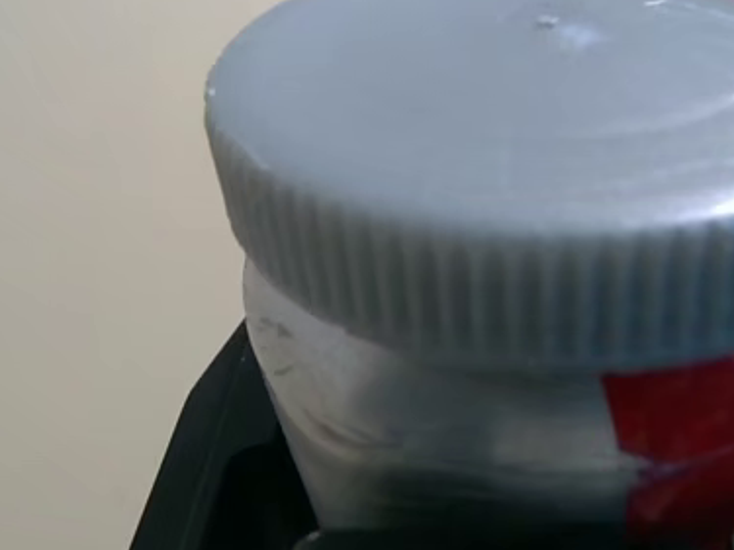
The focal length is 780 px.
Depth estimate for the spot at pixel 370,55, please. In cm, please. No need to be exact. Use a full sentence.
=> The z-distance from the camera to the spot at pixel 370,55 is 7 cm.
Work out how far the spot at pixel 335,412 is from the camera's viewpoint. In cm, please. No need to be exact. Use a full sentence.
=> From where the picture was taken, the spot at pixel 335,412 is about 7 cm away.
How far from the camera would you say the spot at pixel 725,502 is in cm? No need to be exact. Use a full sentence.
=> Seen from the camera, the spot at pixel 725,502 lies at a depth of 6 cm.
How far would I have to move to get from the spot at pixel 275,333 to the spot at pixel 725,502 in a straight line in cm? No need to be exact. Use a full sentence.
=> A string stretched from the spot at pixel 275,333 to the spot at pixel 725,502 would measure 4 cm.
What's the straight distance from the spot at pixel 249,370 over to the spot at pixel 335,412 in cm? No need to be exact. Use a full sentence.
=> The segment joining the spot at pixel 249,370 and the spot at pixel 335,412 has a length of 2 cm.
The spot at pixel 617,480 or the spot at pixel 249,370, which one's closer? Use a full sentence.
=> The spot at pixel 249,370 and the spot at pixel 617,480 differ in depth, and the closer of them is the spot at pixel 617,480.
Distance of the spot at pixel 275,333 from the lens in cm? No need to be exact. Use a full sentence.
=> From where the picture was taken, the spot at pixel 275,333 is about 7 cm away.
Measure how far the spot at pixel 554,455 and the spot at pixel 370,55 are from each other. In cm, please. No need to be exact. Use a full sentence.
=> The actual distance between the spot at pixel 554,455 and the spot at pixel 370,55 is close to 4 cm.
